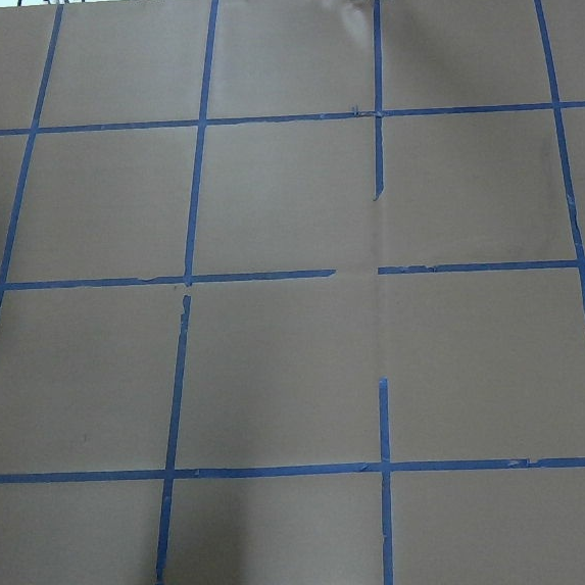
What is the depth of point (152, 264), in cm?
90.7
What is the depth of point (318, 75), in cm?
101.6
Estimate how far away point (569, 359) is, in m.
0.83
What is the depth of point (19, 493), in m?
0.80
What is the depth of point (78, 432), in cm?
82.2
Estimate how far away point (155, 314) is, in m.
0.88
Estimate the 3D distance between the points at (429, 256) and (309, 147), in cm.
22.8
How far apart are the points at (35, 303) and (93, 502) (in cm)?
26.7
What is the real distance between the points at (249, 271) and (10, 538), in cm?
39.7
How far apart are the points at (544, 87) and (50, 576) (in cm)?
85.3
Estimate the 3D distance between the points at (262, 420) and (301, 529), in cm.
12.9
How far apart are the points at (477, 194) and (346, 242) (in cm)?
18.1
